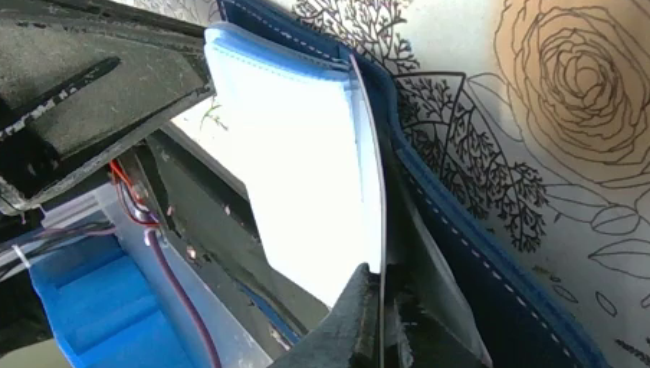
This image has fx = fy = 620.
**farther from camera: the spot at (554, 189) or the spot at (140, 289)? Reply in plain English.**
The spot at (140, 289), by depth.

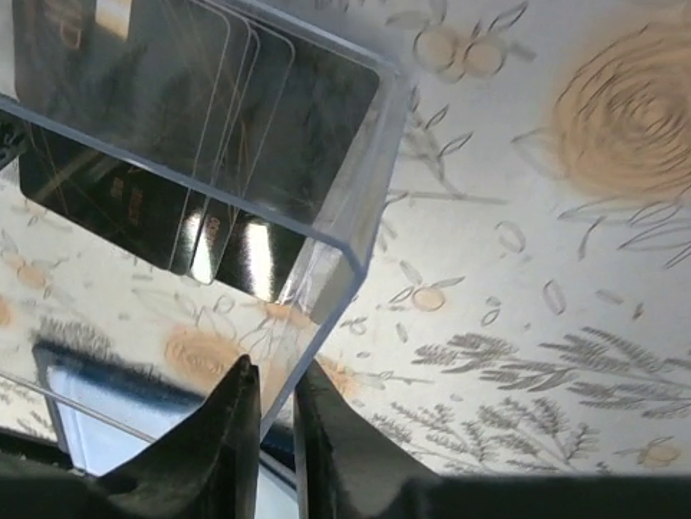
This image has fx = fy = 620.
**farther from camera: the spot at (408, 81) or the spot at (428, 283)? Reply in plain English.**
The spot at (428, 283), by depth.

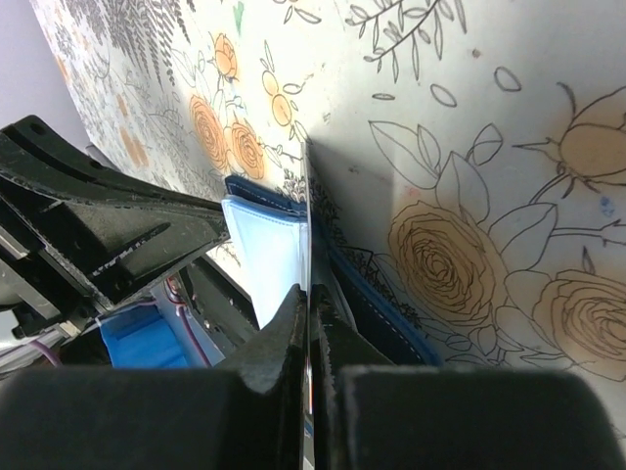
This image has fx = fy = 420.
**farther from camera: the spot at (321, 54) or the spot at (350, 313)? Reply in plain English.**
The spot at (350, 313), by depth.

